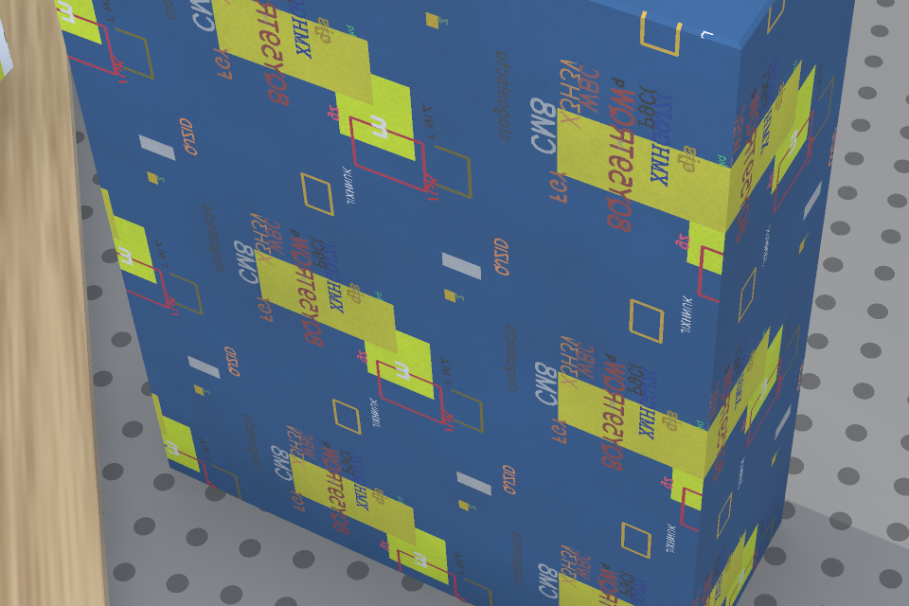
> Give me the range from the camera to pixel (71,409). Measure in centimeters. Round it. Return JSON.
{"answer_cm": 55}
> Which of pixel (522,43) or pixel (757,407) is the shorter distance from the camera? Return JSON.
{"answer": "pixel (522,43)"}
> How far away from the viewer does pixel (472,459) sit? Measure in centimeters. Round it. Return JSON.
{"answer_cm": 46}
